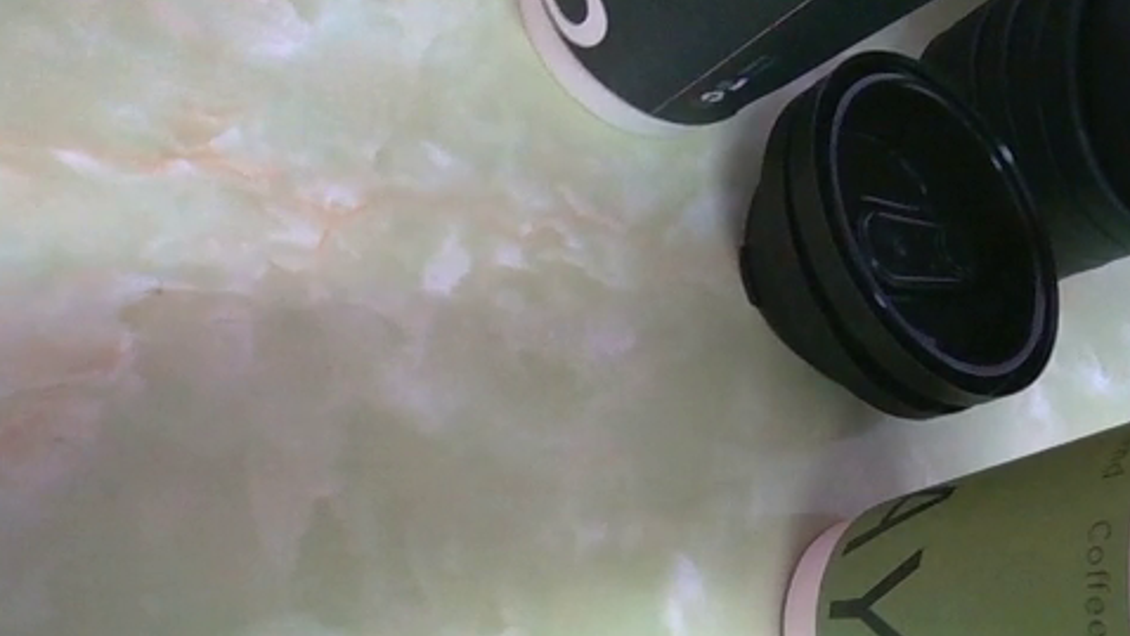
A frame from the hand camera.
At a 50 mm opening, is the black lid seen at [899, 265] narrow enough for the gripper fingers? Write 1 for yes and 0 for no. Answer: 0
Would the black lid have to shift to the right or to the left to be centred horizontally in the shot? Answer: left
